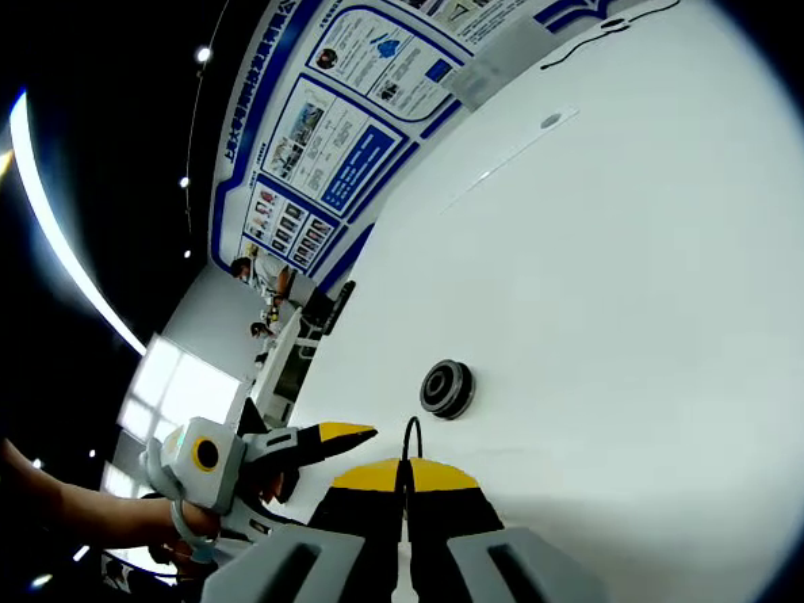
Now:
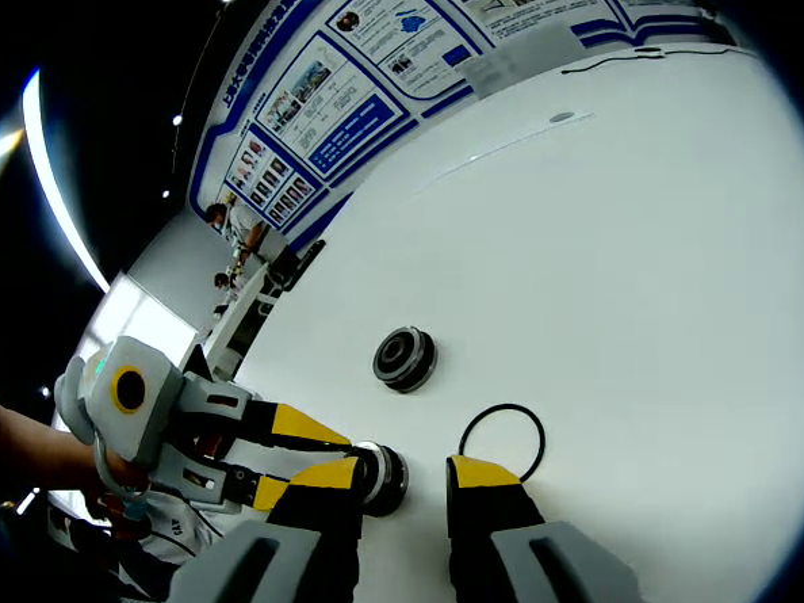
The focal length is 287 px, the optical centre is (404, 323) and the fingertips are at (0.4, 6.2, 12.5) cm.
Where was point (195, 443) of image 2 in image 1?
[260, 496]
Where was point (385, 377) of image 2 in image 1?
[432, 408]
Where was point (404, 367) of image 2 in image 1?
[447, 398]
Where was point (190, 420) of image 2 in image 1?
[255, 469]
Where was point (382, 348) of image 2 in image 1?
[426, 383]
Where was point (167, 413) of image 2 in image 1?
[237, 470]
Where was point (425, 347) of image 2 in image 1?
[463, 376]
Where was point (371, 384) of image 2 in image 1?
[420, 414]
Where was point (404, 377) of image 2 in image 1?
[448, 406]
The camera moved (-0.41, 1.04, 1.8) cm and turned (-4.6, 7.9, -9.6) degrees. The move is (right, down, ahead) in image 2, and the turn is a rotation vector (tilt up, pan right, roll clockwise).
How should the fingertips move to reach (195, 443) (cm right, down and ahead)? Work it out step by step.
Same point in image 1: (260, 496)
Lens distortion: too large to triangulate
Estimated depth ≈ 15.3 cm
Right of the camera ≈ -15.1 cm
Down from the camera ≈ 8.7 cm
Offset = (right, down, depth) − fingertips = (-15.1, 8.7, 15.3) − (0.4, 6.2, 12.5) = (-15.5, 2.5, 2.8) cm
Would the fingertips close on that exact spot? no
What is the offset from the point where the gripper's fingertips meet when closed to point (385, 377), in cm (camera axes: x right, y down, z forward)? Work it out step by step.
Same point in image 1: (432, 408)
Lens distortion: small
Without the rotation = (432, 408) rotated by (4.6, -7.9, 9.6) degrees = (380, 384)
Shift in y = 384 − 377 = 7 px, too small to triangulate
Estimated depth ≈ 17.8 cm
Right of the camera = (x − centre x) × depth / focal length = (385 − 404) × 17.8 / 287 = -1.2 cm
Down from the camera = (y − centre y) × depth / focal length = (377 − 323) × 17.8 / 287 = 3.3 cm
Offset = (right, down, depth) − fingertips = (-1.2, 3.3, 17.8) − (0.4, 6.2, 12.5) = (-1.6, -2.9, 5.3) cm
Would the fingertips close on that exact spot? no
